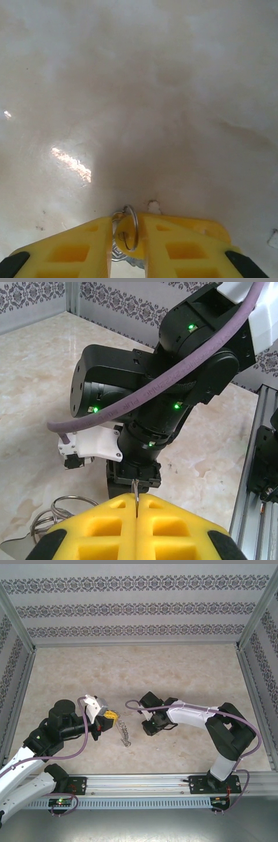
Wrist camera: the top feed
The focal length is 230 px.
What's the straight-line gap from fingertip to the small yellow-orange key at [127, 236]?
Something like 0.5 cm.
